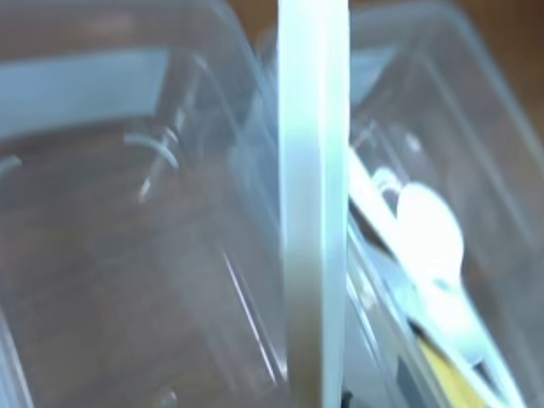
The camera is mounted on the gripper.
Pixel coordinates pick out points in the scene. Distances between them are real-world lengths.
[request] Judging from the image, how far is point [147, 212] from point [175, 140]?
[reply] 46 millimetres
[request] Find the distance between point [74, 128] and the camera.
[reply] 308 millimetres
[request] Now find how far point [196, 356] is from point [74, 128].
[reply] 134 millimetres
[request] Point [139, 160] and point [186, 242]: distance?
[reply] 52 millimetres
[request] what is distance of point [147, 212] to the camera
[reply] 310 millimetres
